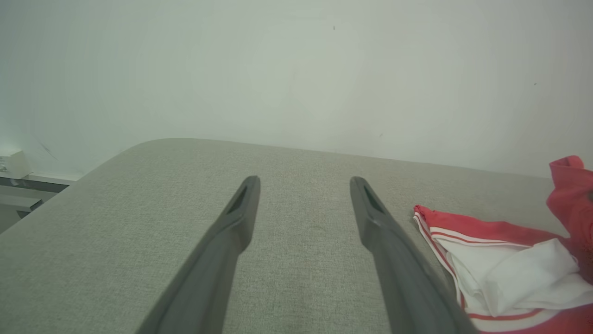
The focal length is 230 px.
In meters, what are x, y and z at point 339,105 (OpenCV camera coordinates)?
(0.115, -0.197, 0.622)

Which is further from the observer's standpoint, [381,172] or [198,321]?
[381,172]

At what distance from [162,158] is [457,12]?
0.721 meters

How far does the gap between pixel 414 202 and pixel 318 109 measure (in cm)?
38.9

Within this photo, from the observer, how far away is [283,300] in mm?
199

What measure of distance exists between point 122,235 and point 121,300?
0.265 feet

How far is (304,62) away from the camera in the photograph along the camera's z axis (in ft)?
1.880

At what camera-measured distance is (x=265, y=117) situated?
25.23 inches

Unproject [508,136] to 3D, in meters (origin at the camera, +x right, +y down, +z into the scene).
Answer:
(0.631, -0.119, 0.652)

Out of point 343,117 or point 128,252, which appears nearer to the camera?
point 128,252

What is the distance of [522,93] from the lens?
1.941ft

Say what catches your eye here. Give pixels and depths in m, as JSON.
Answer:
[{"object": "garment", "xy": [500, 260], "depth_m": 0.234}]

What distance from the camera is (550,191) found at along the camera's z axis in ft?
1.401

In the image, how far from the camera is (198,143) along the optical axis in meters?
0.464

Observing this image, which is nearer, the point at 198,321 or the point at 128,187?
the point at 198,321

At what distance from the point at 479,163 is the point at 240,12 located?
803mm

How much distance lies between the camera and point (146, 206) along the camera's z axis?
0.927ft

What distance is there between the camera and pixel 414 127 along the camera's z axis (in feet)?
2.121
